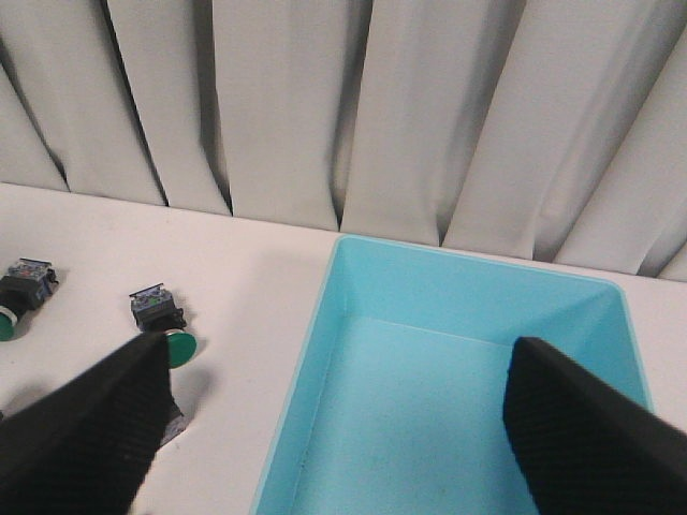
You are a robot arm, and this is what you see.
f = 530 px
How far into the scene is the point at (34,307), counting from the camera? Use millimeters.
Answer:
about 510 mm
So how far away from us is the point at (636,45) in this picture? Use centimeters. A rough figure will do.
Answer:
about 42 cm
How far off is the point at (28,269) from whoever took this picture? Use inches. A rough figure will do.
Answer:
about 20 in
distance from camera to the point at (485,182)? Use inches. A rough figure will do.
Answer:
about 20 in
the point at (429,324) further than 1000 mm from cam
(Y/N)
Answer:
N
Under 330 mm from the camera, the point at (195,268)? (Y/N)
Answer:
N
